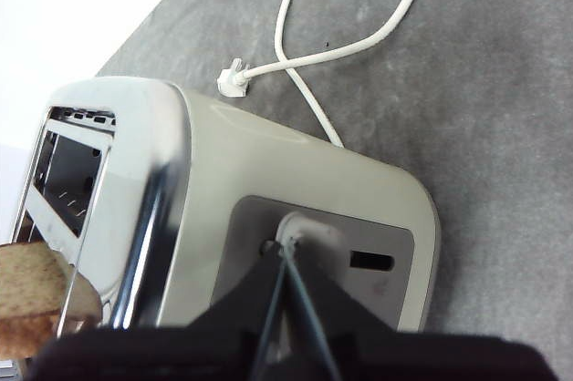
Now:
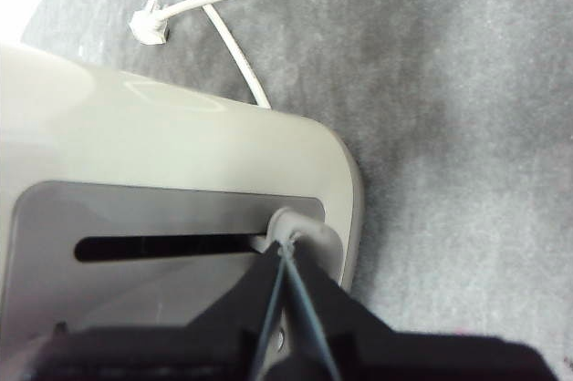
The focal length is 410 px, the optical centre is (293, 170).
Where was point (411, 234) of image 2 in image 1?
[485, 268]
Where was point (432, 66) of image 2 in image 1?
[502, 128]
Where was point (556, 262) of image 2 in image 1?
out of view
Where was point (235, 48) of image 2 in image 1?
[315, 104]
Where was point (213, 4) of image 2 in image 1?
[295, 67]
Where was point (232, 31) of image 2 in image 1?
[312, 90]
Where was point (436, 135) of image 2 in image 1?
[507, 184]
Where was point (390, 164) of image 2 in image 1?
[463, 207]
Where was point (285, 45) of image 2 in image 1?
[363, 103]
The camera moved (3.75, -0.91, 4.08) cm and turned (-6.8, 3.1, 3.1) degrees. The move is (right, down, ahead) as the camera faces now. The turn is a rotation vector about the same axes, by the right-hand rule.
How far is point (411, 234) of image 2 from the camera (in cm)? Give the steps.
Match in image 1: (485, 268)
Lens distortion: small
Corrected for the turn = (485, 268) rotated by (6.8, -3.1, -3.1) degrees = (459, 207)
Shift in x = 459 − 411 = 48 px
Pixels from centre = 459 − 293 = 166 px
Depth = (focal length × move right − pixels from centre × move ahead) / shift = (410 × 3.75 − 166 × 4.08) / 48 = (1537.5 − 677.28) / 48 = 860.22 / 48 = 17.9 cm
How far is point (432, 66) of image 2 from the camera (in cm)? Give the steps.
Match in image 1: (502, 128)
Lens distortion: small
Corrected for the turn = (502, 128) rotated by (6.8, -3.1, -3.1) degrees = (475, 69)
Shift in x = 475 − 432 = 43 px
Pixels from centre = 475 − 293 = 182 px
Depth = (focal length × move right − pixels from centre × move ahead) / shift = (410 × 3.75 − 182 × 4.08) / 43 = (1537.5 − 742.56) / 43 = 794.94 / 43 = 18.5 cm
